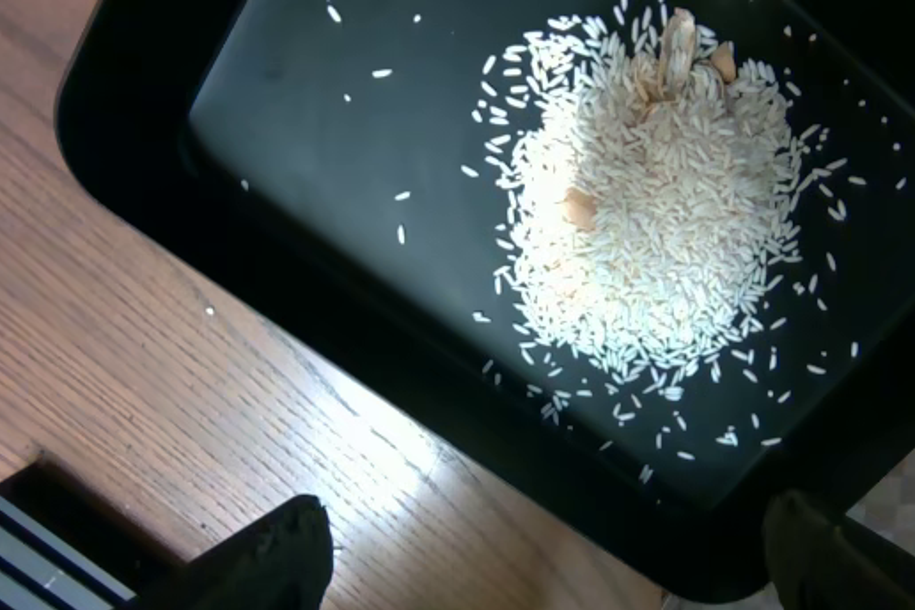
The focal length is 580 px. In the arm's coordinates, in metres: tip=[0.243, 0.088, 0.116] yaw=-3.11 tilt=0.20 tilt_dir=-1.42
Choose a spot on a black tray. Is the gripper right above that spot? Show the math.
Black tray: pixel (300, 259)
Going straight down, the gripper lands at: (550, 325)
Gap right in the image ≈ -0.092 m
Gap up in the image ≈ 0.024 m
Image right, in the arm's axes = (cos(yaw), sin(yaw)) = (cos(-3.11), sin(-3.11)) = (-1.000, -0.032)
Image up, in the arm's axes = (-sin(yaw), cos(yaw)) = (0.032, -1.000)
Move = gap right · image right + gap up · image up = -0.092 · (-1.000, -0.032) + 0.024 · (0.032, -1.000) = (0.093, -0.021) m
Target = tip + move = (0.243, 0.088) + (0.093, -0.021) = (0.336, 0.067) m
Length of the move = √(0.093² + (-0.021)²) = 0.095 m
Lined up (within 0.02 m)? 0.095 ≥ 0.02, so no
